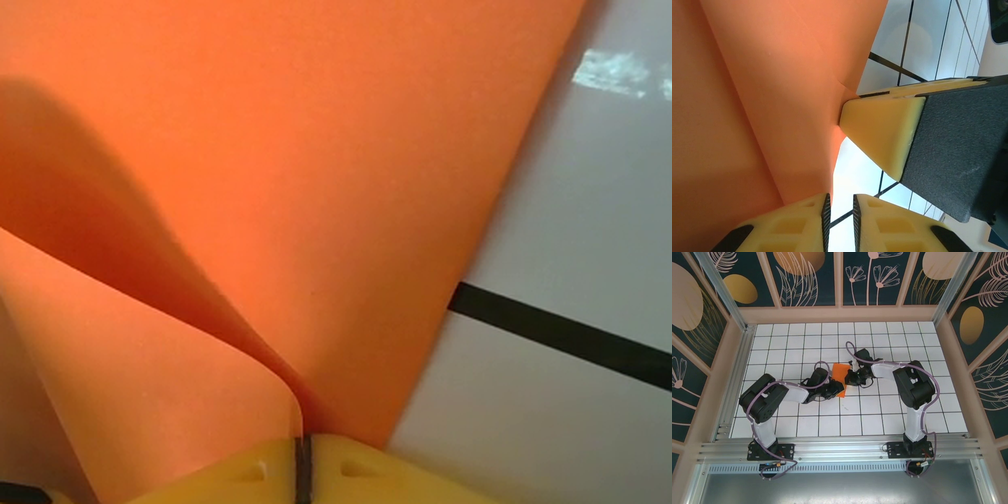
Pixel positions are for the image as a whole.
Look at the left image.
Please state the horizontal and vertical adjustment that aligns the gripper's axis with the paper seen at <292, 84>. Report lengths in centimeters. Number only. Use signs: + is left and up. (+0.2, +5.4)
What is the projected distance from the fingertips to the paper seen at <292, 84> along the approach direction? Report lengths in centimeters. Number only. 1.0
